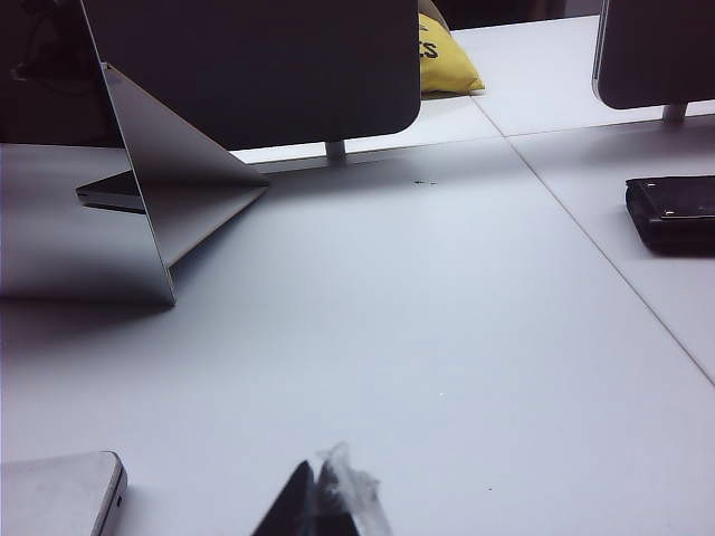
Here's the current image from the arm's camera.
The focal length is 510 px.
**Question:** The upright reflective panel at column 169, row 189 and pixel column 331, row 29: distance?
1: 6.8 cm 2: 23.8 cm 3: 15.7 cm 4: 10.3 cm
**Answer:** 2

**Question:** Tell me the distance between pixel column 668, row 91 and pixel column 562, row 174.
1: 9.0 cm 2: 19.3 cm
**Answer:** 2

**Question:** i need the depth for pixel column 331, row 29
1: 51.8 cm 2: 90.4 cm
**Answer:** 1

**Question:** From the viewpoint of this shot, is the upright reflective panel at column 169, row 189 under 41 cm away?
1: Yes 2: No
**Answer:** 2

**Question:** Let me know the depth of pixel column 64, row 275.
1: 25.2 cm 2: 39.3 cm 3: 61.1 cm 4: 95.1 cm
**Answer:** 2

